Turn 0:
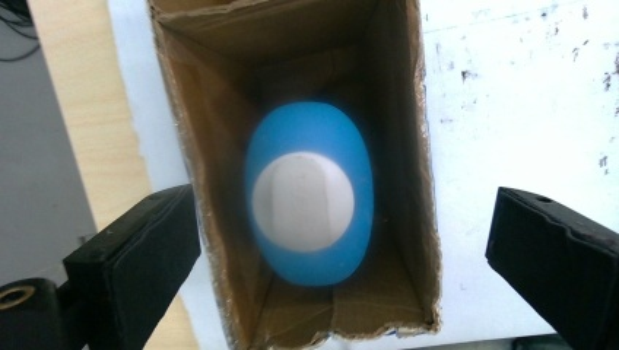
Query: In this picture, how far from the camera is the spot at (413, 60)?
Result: 119 mm.
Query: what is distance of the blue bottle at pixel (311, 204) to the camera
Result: 96 mm.
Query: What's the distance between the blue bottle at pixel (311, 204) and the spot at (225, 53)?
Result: 132 mm.
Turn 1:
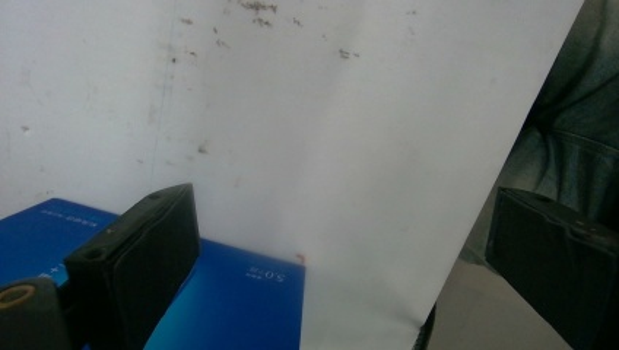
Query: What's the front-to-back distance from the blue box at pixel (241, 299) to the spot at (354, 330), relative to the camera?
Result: 93 mm.
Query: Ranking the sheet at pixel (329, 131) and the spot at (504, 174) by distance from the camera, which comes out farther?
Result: The spot at (504, 174).
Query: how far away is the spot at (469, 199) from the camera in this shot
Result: 287 mm.
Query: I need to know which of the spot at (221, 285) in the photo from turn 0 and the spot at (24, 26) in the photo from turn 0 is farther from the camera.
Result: The spot at (24, 26) in the photo from turn 0.
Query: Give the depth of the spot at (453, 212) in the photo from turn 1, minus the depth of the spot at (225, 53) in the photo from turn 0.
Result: 104 mm.
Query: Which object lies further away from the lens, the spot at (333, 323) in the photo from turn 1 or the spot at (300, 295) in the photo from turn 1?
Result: The spot at (333, 323) in the photo from turn 1.
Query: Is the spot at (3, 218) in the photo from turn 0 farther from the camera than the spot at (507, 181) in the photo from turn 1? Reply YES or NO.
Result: YES.
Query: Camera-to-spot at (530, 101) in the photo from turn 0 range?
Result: 270 mm.
